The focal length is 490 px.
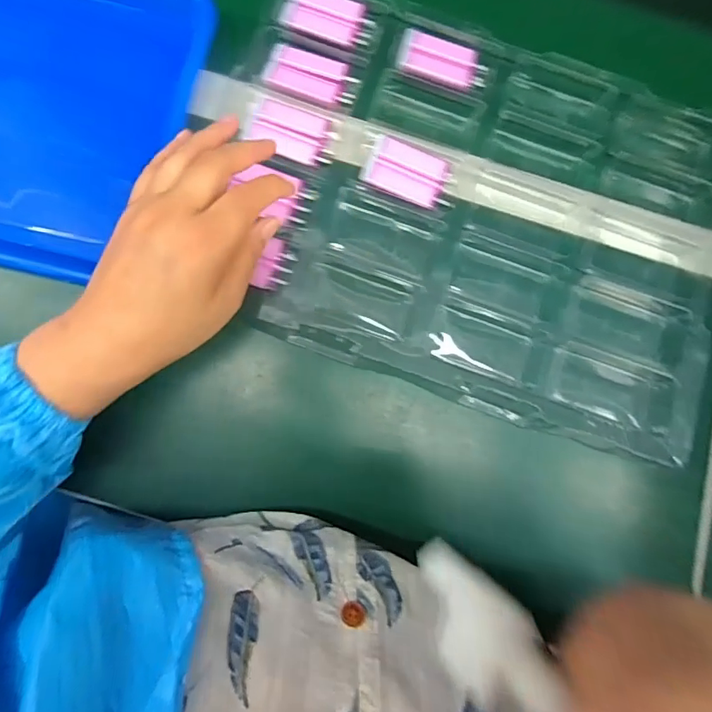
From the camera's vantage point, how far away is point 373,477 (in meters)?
0.478

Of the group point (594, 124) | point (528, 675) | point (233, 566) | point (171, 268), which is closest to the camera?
point (528, 675)

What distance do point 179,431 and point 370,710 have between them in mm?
281

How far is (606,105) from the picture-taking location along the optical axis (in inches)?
15.82

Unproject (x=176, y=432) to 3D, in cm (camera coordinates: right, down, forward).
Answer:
(-16.6, 6.6, 45.1)

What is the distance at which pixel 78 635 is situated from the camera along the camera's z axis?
21.0 cm

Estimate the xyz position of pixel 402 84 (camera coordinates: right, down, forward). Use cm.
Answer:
(3.9, -23.2, 38.8)

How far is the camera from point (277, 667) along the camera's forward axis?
24.0cm

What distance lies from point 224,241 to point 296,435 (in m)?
0.278

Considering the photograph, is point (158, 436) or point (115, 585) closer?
point (115, 585)

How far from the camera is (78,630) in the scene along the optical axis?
8.35 inches

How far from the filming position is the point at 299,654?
24.9cm

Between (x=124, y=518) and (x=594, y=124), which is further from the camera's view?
(x=594, y=124)

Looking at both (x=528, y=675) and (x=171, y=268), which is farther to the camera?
(x=171, y=268)

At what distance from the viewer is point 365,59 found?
369 mm

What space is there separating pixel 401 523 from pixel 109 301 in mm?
328

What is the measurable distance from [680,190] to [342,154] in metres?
0.281

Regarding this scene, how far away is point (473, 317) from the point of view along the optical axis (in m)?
0.392

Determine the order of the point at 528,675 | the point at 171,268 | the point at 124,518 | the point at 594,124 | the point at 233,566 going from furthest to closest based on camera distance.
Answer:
the point at 594,124 → the point at 124,518 → the point at 233,566 → the point at 171,268 → the point at 528,675

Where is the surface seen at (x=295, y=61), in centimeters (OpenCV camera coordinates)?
(-4.8, -23.6, 35.5)

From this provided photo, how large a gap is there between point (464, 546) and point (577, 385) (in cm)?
16.4

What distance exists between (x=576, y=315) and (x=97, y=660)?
1.216 ft

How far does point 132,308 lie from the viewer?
237 mm
